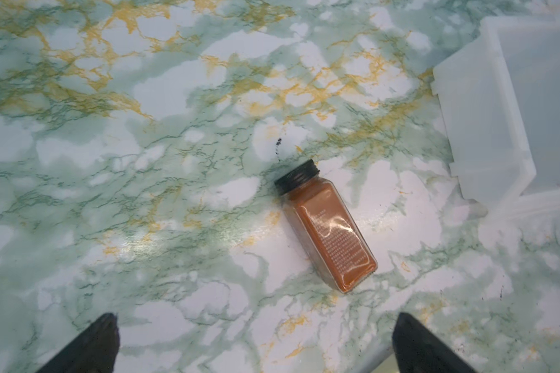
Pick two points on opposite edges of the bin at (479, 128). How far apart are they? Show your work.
True span ≈ 20.7 cm
Edge pixels: (496, 16), (555, 213)
Apparent span = √((555 − 496)² + (213 − 16)²) = 206 px
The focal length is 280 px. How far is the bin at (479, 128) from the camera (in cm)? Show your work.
Distance = focal length × true span / apparent span = 280 × 20.7 / 206 = 28.1 cm
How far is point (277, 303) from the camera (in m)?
0.26
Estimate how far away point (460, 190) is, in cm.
31.7
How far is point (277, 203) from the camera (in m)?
0.28
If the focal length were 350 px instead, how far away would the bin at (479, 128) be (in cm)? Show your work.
Distance = focal length × true span / apparent span = 350 × 20.7 / 206 = 35.2 cm
